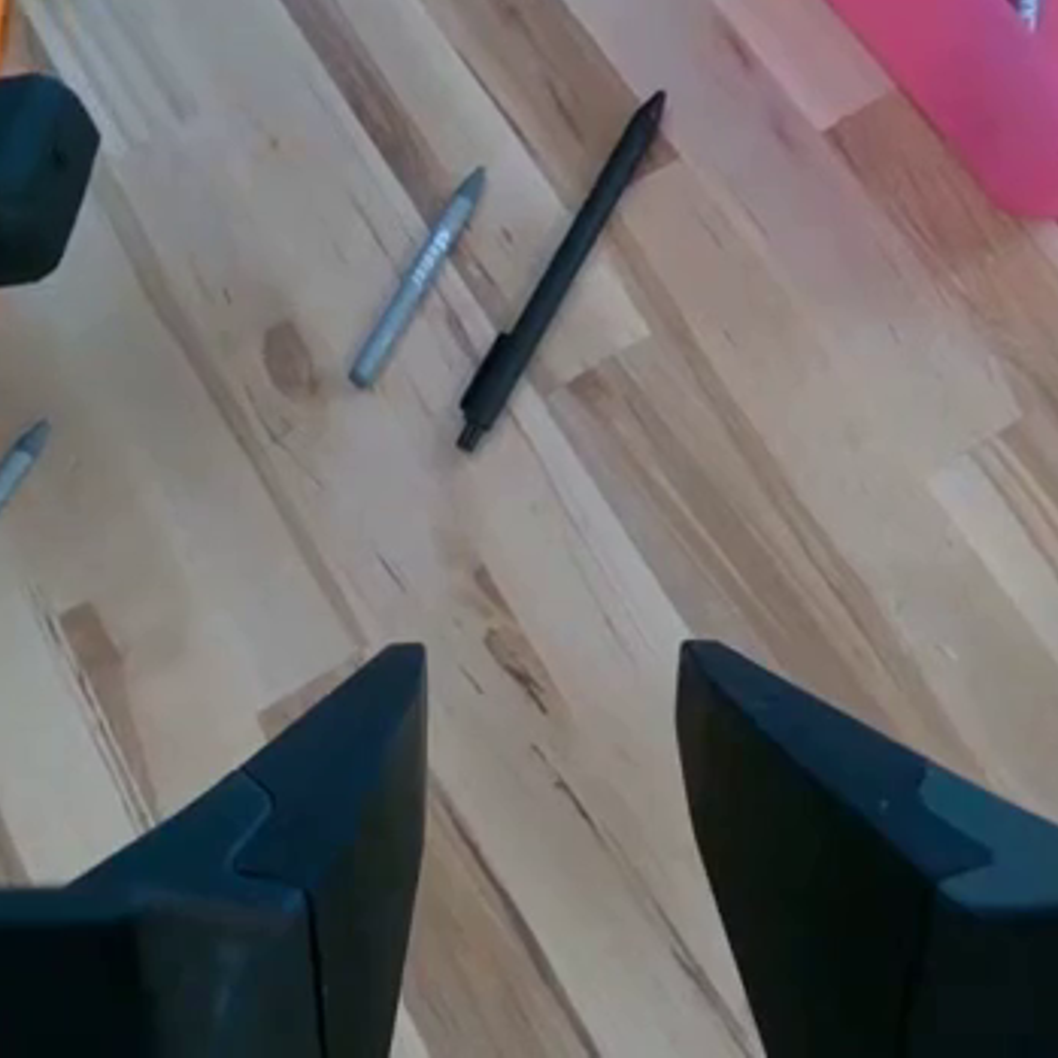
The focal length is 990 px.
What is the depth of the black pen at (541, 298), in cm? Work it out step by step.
Physical span ≈ 14.2 cm
Edge pixels: (460, 444), (656, 95)
Apparent span = √((656 − 460)² + (444 − 95)²) = 400 px
Depth = focal length × physical span ÷ apparent span = 990 × 14.2 ÷ 400 = 35.1 cm
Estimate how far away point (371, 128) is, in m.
0.36
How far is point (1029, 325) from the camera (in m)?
0.32
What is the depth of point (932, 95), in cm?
32.7
